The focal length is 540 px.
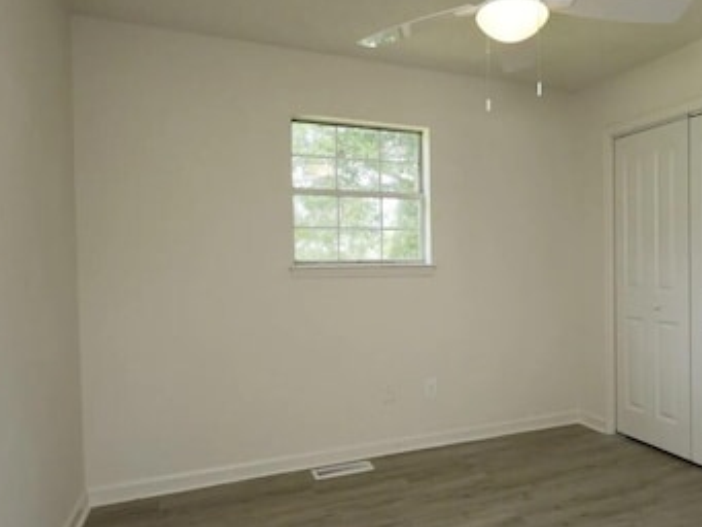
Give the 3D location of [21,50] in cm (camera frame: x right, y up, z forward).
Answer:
(-117, 79, 213)

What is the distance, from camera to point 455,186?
365 centimetres

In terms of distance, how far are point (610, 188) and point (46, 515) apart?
3.60 metres

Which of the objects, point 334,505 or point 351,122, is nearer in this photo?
point 334,505

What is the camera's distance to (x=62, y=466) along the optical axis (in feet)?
8.78

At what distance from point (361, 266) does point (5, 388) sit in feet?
6.54

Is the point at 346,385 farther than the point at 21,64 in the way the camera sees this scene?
Yes

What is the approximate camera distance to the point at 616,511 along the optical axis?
8.50 ft

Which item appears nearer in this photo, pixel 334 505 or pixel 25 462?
pixel 25 462

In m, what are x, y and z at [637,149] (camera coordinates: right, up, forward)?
(1.97, 0.78, 3.37)

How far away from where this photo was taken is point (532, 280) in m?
3.87

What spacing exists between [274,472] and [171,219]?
1.59m

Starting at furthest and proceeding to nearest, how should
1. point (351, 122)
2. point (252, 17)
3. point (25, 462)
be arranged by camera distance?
1. point (351, 122)
2. point (252, 17)
3. point (25, 462)

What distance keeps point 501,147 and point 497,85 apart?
1.46ft

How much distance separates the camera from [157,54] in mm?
3108

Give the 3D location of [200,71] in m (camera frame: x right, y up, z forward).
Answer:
(-0.82, 1.11, 3.17)

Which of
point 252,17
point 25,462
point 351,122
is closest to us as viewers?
point 25,462

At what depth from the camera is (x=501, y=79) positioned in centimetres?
367

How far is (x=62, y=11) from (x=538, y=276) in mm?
3292

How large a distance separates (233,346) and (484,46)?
2312mm

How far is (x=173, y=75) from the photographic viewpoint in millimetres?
3139

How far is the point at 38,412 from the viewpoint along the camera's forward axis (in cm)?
230

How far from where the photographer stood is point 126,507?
3.09 m
